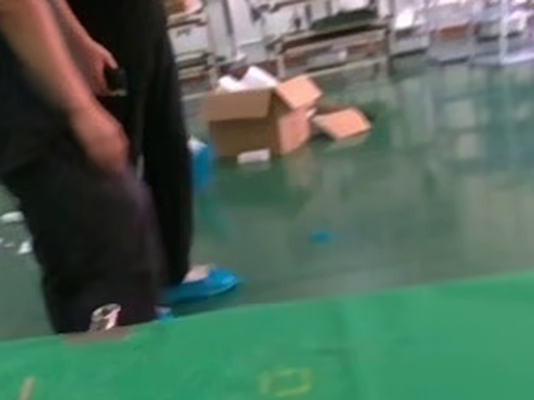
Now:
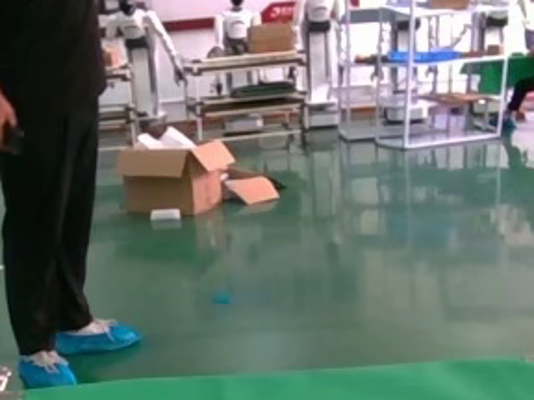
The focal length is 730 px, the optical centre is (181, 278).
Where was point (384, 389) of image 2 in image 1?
[522, 297]
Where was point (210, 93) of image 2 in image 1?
[289, 29]
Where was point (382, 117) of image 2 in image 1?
[475, 34]
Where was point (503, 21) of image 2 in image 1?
out of view
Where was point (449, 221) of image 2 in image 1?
out of view
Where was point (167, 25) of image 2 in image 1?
out of view
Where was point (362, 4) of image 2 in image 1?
out of view
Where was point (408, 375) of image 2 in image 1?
out of view
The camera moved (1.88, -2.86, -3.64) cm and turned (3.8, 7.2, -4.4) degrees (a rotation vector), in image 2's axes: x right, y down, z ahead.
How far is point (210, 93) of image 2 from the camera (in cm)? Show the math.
In image 1: (289, 29)
Lens distortion: small
Corrected for the turn = (289, 29) rotated by (-3.8, -7.2, 4.4) degrees = (212, 90)
Shift in y = 90 - 93 = -3 px, too small to triangulate
Estimated depth ~ 603.3 cm
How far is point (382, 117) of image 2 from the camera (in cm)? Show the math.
In image 1: (475, 34)
Lens distortion: small
Corrected for the turn = (475, 34) rotated by (-3.8, -7.2, 4.4) degrees = (384, 114)
Shift in y = 114 - 117 = -3 px, too small to triangulate
Estimated depth ~ 599.0 cm
